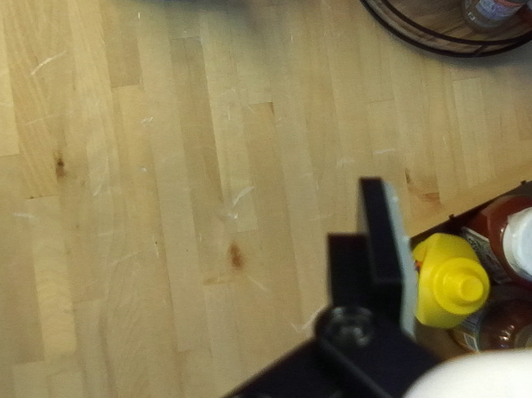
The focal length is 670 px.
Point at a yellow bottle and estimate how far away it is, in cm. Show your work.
Pixel: (452, 295)
Edges: (449, 234), (454, 326)
Span in the image = √((454 - 449)² + (326 - 234)²) = 92 px
True span ≈ 6.7 cm
Depth = focal length · true span / span in the image = 670 · 6.7 / 92 = 48.8 cm
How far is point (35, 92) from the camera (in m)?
0.589
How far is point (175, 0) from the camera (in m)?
0.604
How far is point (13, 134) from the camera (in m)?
0.585
